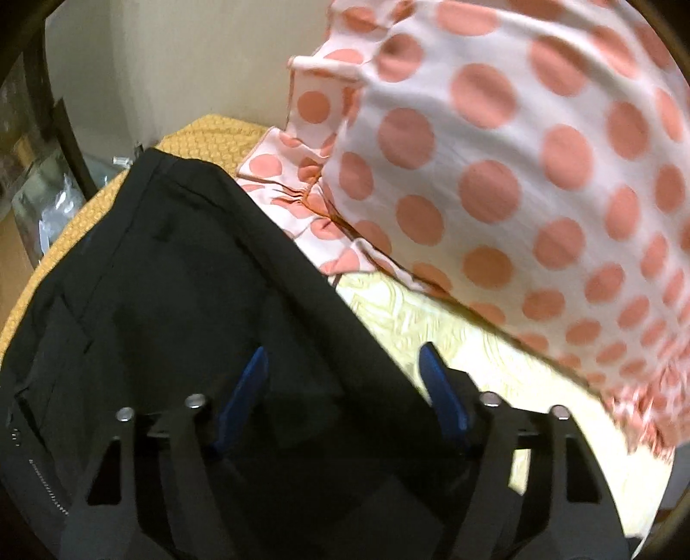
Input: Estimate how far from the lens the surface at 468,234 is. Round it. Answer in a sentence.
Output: Looking through the camera, the surface at 468,234 is about 12 centimeters away.
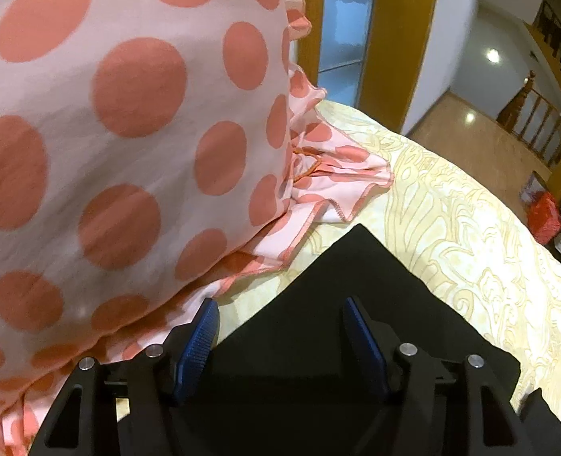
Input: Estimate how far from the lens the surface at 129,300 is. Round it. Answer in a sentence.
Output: Looking through the camera, the surface at 129,300 is about 8 centimeters away.
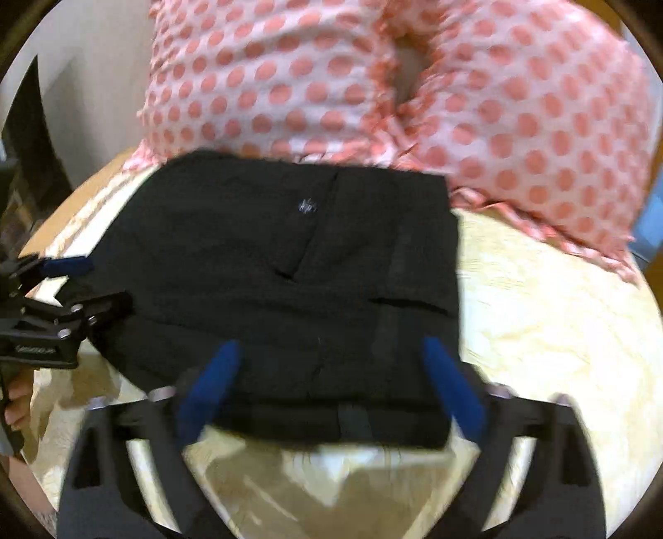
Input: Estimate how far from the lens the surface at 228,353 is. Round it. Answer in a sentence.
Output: Looking through the camera, the surface at 228,353 is about 10 centimeters away.
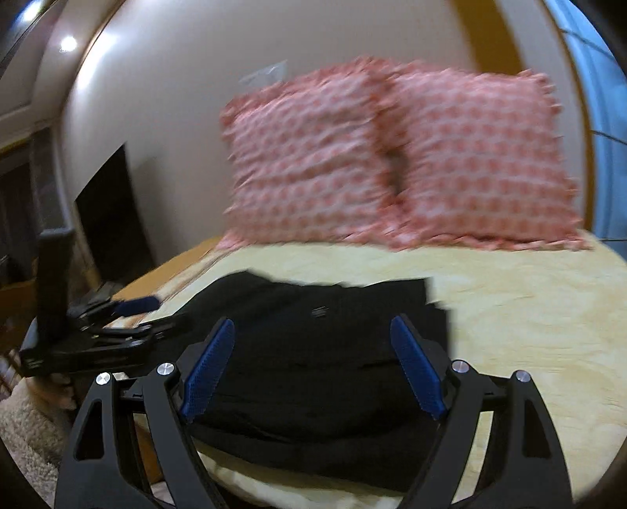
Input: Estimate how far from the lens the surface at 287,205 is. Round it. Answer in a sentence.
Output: Looking through the camera, the surface at 287,205 is about 54 centimeters away.
